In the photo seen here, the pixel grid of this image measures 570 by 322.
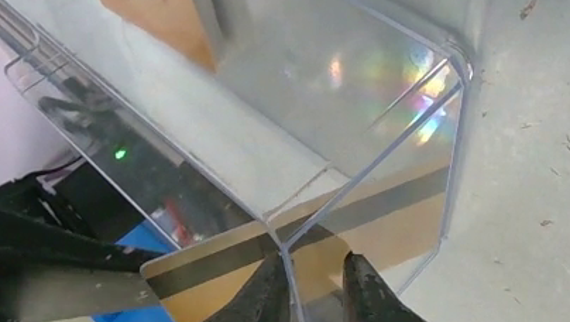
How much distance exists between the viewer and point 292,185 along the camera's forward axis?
27.8cm

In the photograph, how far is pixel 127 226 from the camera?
17.83 inches

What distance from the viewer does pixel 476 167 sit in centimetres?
16.4

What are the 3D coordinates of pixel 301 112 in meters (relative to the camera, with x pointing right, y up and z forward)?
(0.006, 0.018, 0.224)

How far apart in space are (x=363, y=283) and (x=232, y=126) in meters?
0.186

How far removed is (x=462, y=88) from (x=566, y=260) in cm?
5.6

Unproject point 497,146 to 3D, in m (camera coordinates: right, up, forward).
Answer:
(0.054, 0.004, 0.151)

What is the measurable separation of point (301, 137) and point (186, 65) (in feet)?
0.255

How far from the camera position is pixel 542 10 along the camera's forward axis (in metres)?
0.116

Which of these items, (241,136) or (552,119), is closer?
(552,119)

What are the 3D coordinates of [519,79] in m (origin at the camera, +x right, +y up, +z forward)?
(0.052, 0.018, 0.131)

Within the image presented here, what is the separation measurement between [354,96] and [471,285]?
3.16 inches

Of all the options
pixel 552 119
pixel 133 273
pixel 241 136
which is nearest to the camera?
pixel 552 119

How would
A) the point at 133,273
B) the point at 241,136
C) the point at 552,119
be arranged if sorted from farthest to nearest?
the point at 241,136 > the point at 133,273 > the point at 552,119

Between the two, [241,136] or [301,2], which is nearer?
[301,2]

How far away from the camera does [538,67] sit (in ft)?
0.411

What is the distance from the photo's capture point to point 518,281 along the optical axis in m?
0.184

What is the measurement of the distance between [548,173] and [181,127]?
0.250 metres

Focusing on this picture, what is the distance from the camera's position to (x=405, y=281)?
0.246 metres

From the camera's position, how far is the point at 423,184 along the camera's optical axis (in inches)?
7.24

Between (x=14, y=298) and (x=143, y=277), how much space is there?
0.130 ft

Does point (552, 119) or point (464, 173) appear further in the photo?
point (464, 173)

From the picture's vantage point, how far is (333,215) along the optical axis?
16.8cm
